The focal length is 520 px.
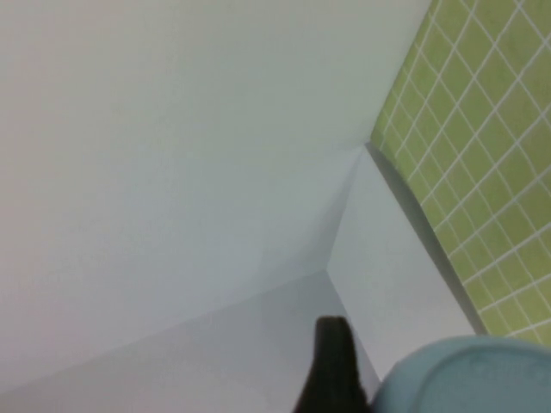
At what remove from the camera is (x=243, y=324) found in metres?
0.938

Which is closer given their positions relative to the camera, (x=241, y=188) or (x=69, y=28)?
(x=69, y=28)

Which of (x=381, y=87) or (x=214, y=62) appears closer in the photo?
(x=214, y=62)

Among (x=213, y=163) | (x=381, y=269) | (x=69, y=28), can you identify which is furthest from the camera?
(x=381, y=269)

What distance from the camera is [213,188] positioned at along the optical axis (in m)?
0.624

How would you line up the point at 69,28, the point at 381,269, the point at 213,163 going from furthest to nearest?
1. the point at 381,269
2. the point at 213,163
3. the point at 69,28

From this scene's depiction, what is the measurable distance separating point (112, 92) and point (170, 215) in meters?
0.212

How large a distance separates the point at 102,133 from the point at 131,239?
0.188 metres

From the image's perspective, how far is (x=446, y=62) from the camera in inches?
22.00

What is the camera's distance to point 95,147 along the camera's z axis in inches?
18.94

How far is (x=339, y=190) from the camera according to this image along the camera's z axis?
2.589 ft

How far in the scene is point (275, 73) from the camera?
52.1 centimetres

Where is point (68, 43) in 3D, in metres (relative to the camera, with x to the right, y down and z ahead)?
(-0.149, -0.127, 0.391)

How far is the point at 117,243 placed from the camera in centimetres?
62.2

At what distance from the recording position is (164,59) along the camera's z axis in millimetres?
443

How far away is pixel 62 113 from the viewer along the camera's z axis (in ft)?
1.424

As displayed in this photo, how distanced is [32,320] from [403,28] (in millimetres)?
567

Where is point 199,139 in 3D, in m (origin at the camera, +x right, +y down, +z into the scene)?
(-0.073, -0.077, 0.542)

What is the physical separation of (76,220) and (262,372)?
1.595ft

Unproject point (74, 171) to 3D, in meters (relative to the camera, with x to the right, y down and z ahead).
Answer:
(-0.183, -0.040, 0.493)

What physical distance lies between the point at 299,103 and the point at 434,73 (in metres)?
0.154

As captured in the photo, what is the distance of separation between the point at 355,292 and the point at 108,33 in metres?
0.646

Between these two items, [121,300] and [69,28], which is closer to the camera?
[69,28]
